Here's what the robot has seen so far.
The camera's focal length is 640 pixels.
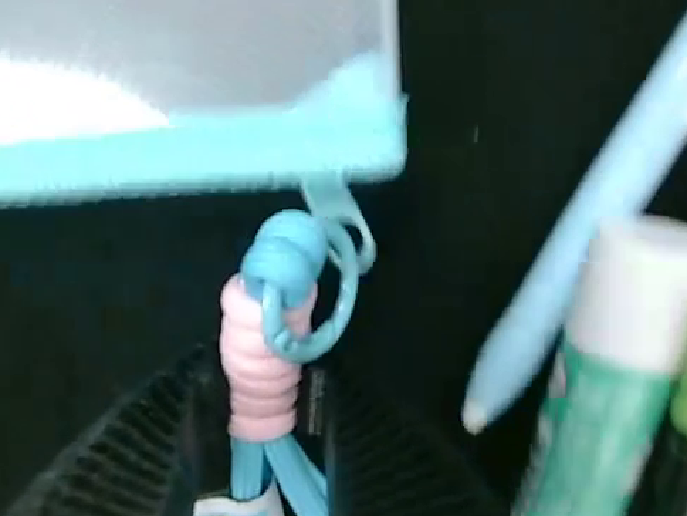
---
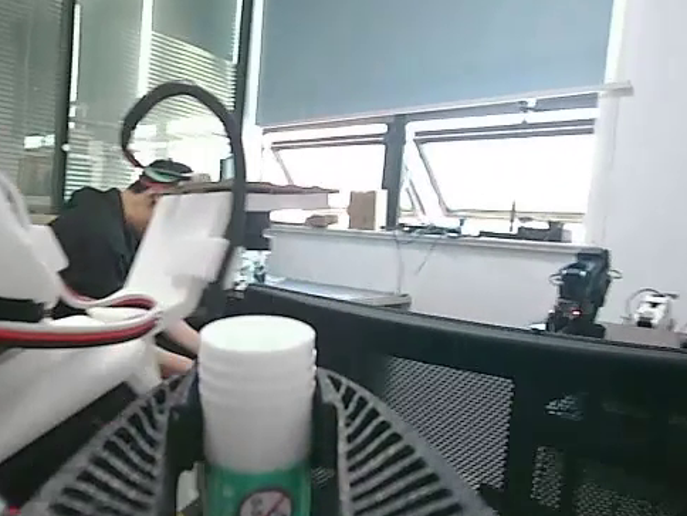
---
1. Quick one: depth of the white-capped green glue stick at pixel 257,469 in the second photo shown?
Around 12 cm.
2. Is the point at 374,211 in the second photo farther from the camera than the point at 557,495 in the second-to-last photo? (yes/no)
Yes.
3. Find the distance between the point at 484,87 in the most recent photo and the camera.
Around 248 cm.
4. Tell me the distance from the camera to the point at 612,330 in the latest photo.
Around 138 cm.
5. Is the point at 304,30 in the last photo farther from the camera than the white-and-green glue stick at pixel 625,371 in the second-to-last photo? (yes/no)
Yes.
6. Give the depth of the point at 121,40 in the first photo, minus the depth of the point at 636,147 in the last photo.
-206 cm.
